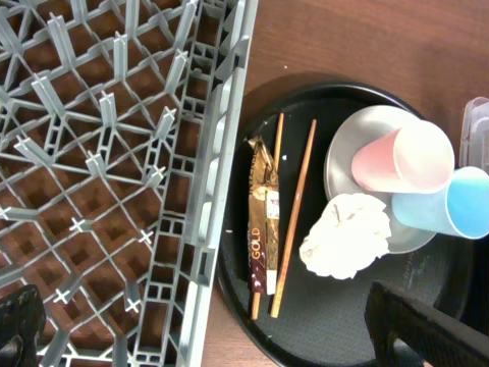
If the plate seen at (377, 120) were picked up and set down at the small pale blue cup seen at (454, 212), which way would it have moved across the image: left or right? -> right
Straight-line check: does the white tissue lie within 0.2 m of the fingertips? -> nope
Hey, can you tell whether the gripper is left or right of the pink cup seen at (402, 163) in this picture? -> left
